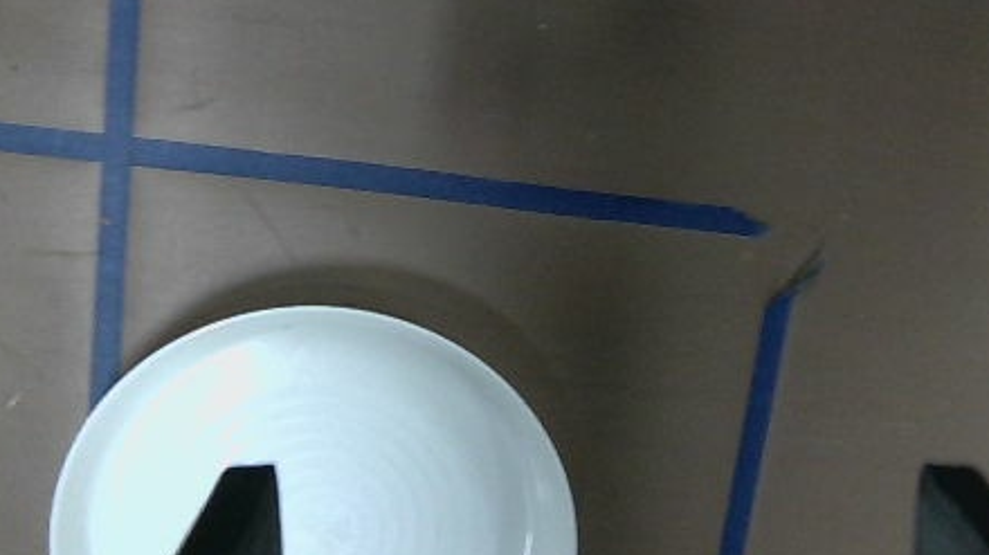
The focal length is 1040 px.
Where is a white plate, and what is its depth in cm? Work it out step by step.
Pixel: (430, 533)
Endpoints: (55, 499), (572, 499)
Span in the image = 572 - 55 = 517 px
Physical span ≈ 18.2 cm
Distance = focal length * physical span / span in the image = 1040 * 18.2 / 517 = 36.6 cm
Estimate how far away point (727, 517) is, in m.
0.40
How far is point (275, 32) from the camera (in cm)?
35.2
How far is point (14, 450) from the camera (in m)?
0.37
